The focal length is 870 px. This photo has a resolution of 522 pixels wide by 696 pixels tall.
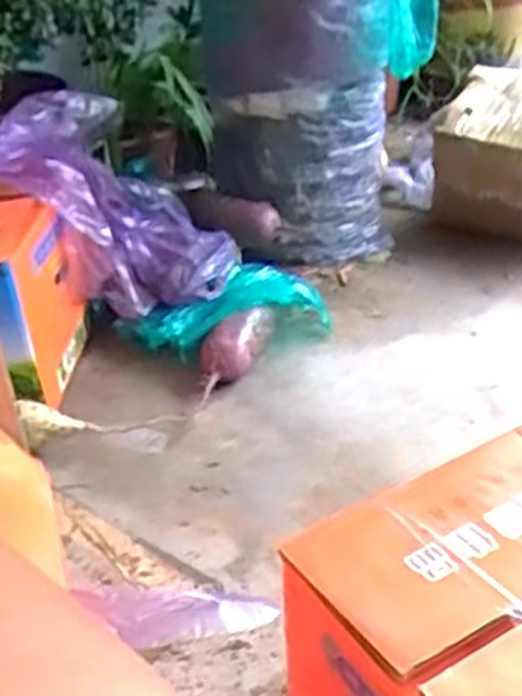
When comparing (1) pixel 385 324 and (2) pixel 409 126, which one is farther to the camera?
(2) pixel 409 126

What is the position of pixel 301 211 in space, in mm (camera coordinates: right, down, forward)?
(63, -209, 1336)

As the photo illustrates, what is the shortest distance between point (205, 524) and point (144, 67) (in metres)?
0.908

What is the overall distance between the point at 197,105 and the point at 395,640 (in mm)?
1147

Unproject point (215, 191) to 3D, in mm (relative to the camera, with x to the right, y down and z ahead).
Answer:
(-74, -259, 1459)

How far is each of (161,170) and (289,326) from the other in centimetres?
45.3

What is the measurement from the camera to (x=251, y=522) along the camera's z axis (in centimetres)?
98.4

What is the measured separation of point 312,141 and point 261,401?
0.390 m

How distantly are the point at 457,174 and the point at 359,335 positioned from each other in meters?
0.338

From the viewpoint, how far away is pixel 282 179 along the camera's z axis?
128.6cm

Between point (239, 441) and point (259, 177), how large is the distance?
0.447 m

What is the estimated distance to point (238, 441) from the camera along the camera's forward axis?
3.584ft

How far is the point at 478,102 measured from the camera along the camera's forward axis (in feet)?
4.428

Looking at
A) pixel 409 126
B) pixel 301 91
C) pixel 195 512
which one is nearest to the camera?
pixel 195 512

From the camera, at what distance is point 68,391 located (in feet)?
4.140

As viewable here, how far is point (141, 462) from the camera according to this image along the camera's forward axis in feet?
3.628

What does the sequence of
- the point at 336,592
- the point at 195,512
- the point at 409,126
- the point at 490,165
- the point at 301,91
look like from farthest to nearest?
the point at 409,126
the point at 490,165
the point at 301,91
the point at 195,512
the point at 336,592

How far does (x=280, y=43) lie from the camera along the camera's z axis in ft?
4.016

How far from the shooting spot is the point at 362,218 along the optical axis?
1381mm

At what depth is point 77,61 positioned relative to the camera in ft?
4.837

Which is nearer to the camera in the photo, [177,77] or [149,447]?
[149,447]

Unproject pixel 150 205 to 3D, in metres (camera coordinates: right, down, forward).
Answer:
(-0.155, -0.201, 1.246)

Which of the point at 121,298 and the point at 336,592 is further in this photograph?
the point at 121,298
